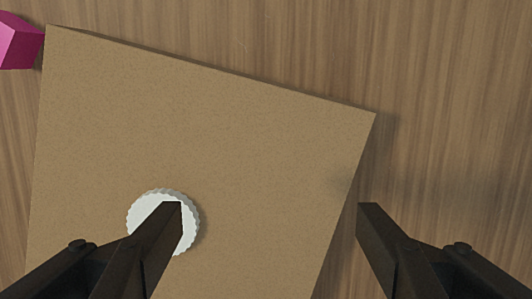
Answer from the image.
What forward advance puts the fingertips level with the box at pixel (195,146) (centimetres)?
13.0 cm

Relative to the hand, does the cube at pixel (17,42) fall on the left or right?
left

Could you estimate how far the cap at pixel (152,201) is from the fingertips of the gripper (centimetres)?
15.8 cm

How far left or right should I steer the arm to line up with the spot at pixel (428,35) (centimetres)?
14.0 cm to the right

In which direction and by how much should the end effector translate sideways to align with the box at pixel (195,146) (centimetres)?
5.8 cm to the left

how far should the hand go to the side and up or down to be in front of the spot at pixel (312,9)
In centimetres, please.
3.7 cm to the right and 10.8 cm up

